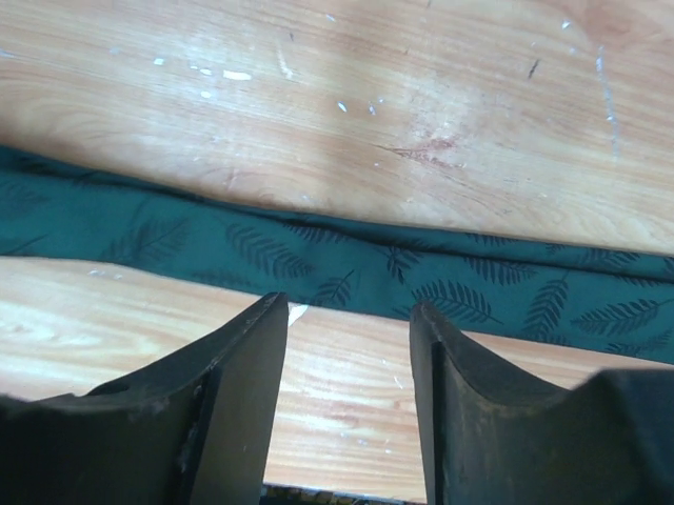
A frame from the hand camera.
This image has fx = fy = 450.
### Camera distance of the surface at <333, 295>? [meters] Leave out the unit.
0.197

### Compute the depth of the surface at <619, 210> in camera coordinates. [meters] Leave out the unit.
0.181

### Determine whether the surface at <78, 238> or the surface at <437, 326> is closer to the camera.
surface at <437, 326>

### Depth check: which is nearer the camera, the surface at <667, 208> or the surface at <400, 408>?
surface at <667, 208>

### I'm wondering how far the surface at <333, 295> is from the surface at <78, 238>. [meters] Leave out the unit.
0.104

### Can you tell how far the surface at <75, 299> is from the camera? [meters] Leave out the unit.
0.203

